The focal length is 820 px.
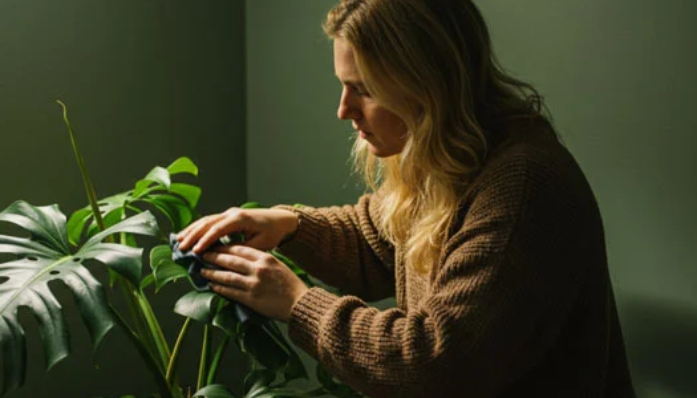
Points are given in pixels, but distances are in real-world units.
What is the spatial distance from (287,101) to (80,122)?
1.83 ft

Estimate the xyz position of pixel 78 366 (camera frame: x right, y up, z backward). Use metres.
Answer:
(-0.64, -0.40, -1.94)

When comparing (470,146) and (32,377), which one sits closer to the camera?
(470,146)

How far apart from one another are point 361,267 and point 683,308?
596mm

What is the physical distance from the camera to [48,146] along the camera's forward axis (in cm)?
186

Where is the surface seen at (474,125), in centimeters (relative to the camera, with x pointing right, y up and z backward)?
(18, 11, -118)

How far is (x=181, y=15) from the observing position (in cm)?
216

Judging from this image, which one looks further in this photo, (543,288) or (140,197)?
(140,197)

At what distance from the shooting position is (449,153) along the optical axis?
47.1 inches

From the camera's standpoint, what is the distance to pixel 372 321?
1118 mm

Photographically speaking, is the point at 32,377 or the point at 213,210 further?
the point at 213,210

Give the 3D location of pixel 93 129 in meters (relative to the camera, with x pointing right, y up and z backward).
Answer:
(-0.61, 0.17, -1.96)

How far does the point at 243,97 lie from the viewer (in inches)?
91.6

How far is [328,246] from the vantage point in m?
1.51

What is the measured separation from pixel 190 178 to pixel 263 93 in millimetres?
313

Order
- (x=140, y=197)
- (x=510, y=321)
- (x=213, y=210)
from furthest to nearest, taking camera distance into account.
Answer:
1. (x=213, y=210)
2. (x=140, y=197)
3. (x=510, y=321)

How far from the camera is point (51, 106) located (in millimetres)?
1866

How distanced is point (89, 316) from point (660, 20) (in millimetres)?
1138

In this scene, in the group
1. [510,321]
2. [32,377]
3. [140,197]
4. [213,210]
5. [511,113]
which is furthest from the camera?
[213,210]

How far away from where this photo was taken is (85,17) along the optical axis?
1.94 meters

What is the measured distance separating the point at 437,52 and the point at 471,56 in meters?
0.06

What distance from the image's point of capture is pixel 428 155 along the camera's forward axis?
120 centimetres

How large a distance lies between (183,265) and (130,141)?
807 millimetres
